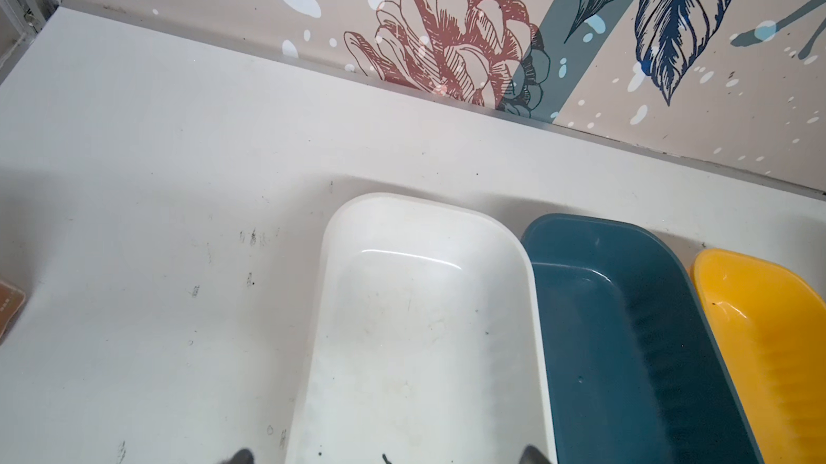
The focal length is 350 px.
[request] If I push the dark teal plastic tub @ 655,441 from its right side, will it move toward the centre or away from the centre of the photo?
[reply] Toward the centre
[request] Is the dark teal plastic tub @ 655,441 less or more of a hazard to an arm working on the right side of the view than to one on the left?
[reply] More
